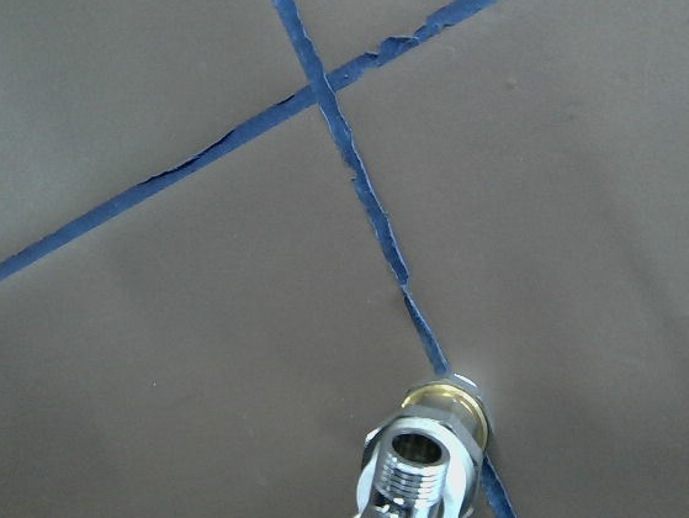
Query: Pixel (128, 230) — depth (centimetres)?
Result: approximately 32 cm
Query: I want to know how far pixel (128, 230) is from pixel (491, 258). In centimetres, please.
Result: approximately 20 cm
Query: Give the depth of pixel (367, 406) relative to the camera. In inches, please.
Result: approximately 11 in
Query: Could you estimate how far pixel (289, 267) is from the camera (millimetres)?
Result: approximately 293 mm
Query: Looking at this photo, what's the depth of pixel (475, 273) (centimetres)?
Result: approximately 26 cm
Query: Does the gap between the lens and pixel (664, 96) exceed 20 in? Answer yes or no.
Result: no
